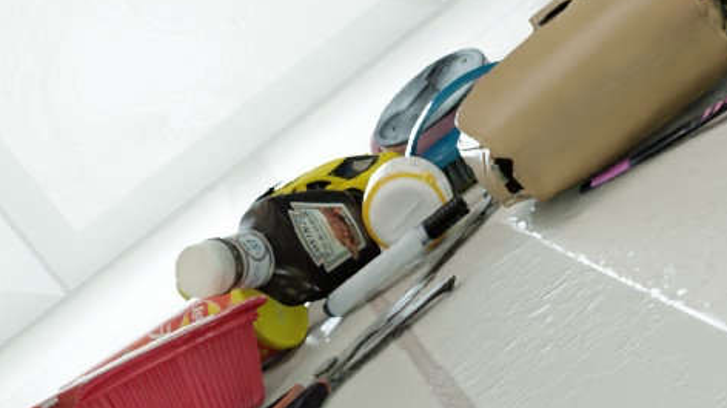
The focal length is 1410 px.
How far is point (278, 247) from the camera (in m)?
0.96
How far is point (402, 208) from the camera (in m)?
0.99
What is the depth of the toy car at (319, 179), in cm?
116.1
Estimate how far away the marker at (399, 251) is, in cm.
96.6
